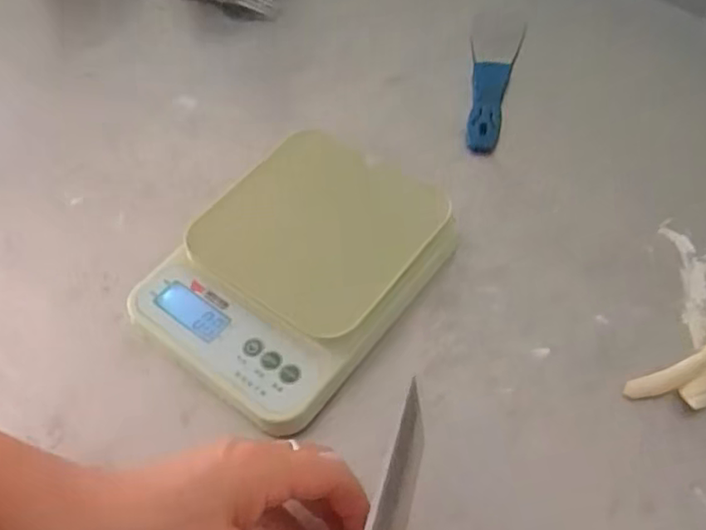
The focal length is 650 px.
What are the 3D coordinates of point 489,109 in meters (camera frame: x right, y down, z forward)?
(0.112, -0.128, 0.530)

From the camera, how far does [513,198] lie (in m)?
0.482

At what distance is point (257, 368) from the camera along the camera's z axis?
1.277 ft

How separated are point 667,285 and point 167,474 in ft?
1.105

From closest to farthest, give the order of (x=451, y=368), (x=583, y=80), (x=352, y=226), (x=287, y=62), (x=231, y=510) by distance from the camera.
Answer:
(x=231, y=510)
(x=451, y=368)
(x=352, y=226)
(x=583, y=80)
(x=287, y=62)

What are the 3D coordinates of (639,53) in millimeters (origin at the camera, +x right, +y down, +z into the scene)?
(247, -182, 556)

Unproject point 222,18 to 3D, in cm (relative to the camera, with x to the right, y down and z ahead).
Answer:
(-13.2, -24.9, 65.3)

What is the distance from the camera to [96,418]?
414mm

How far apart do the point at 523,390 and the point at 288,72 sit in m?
0.343

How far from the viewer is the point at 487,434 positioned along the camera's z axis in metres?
0.382

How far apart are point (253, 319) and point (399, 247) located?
0.361 feet

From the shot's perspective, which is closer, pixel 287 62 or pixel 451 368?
pixel 451 368

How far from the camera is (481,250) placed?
457mm

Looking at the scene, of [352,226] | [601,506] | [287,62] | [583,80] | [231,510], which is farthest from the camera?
[287,62]

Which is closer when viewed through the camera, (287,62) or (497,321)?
(497,321)

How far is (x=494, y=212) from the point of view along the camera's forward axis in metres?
0.477

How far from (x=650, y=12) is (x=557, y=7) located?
3.31 inches

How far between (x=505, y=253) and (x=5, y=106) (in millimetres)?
457

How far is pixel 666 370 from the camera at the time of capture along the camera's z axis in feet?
1.280

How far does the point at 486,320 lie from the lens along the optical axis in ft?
1.395

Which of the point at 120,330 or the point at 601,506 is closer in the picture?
the point at 601,506

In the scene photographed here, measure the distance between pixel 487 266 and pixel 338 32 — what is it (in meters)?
0.301

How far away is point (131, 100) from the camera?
0.562m
